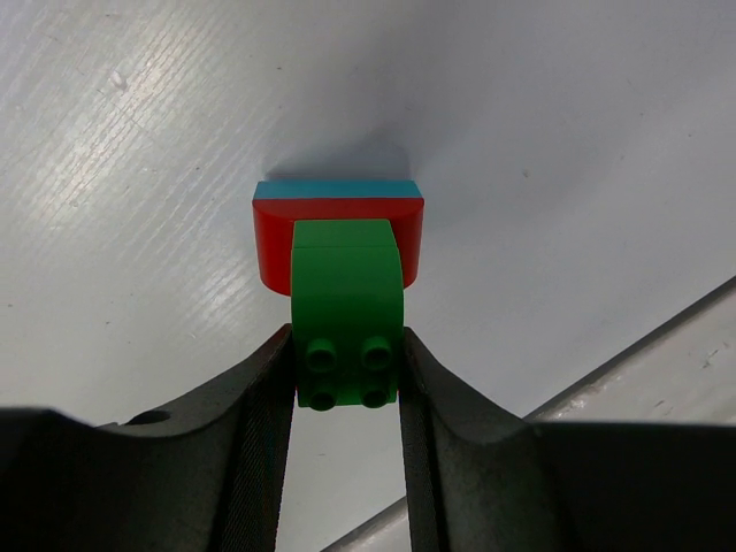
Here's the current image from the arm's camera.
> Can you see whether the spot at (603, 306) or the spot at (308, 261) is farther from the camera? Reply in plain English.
For the spot at (603, 306) versus the spot at (308, 261), the deeper object is the spot at (603, 306).
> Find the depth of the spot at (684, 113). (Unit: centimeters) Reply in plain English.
The z-distance from the camera to the spot at (684, 113) is 18.8 centimeters.
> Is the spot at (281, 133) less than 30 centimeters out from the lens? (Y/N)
Y
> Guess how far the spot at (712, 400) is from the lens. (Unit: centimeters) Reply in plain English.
Judging by eye, the spot at (712, 400) is 28.7 centimeters from the camera.
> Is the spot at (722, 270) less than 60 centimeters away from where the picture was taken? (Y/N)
Y
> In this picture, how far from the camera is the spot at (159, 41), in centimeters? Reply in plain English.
Judging by eye, the spot at (159, 41) is 15.4 centimeters from the camera.
